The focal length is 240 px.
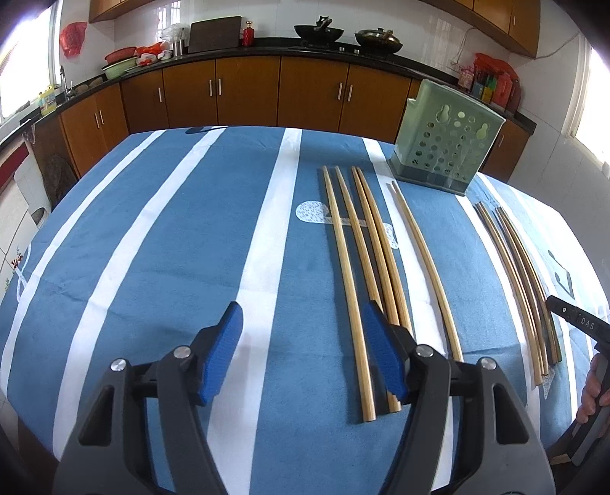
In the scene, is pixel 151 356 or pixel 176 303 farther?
pixel 176 303

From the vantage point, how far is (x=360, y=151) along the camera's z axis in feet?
1.09

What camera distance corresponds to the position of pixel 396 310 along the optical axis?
15.9cm

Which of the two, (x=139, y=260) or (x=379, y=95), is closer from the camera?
(x=139, y=260)

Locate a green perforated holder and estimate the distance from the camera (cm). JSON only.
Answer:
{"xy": [446, 149], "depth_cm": 24.6}

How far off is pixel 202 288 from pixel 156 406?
9.4cm

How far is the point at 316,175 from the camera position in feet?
0.90

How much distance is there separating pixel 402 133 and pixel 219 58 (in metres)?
1.30

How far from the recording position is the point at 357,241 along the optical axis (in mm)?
202

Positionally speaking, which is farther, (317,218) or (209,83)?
(209,83)

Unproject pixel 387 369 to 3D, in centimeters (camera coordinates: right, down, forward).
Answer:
(3.3, 4.8, 8.0)

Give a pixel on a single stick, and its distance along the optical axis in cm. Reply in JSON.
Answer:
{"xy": [429, 261], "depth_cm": 19.3}

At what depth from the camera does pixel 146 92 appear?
102.6 cm

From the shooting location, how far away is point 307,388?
0.12 metres

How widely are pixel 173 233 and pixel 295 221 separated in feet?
0.38

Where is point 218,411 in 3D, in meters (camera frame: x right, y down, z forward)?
(-0.050, 0.095, 0.106)

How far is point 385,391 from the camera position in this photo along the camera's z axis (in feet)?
0.41

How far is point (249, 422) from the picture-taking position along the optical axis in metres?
0.10

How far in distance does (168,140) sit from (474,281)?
0.48 metres

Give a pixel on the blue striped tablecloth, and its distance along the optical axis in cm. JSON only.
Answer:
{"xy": [153, 248], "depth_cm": 17.7}
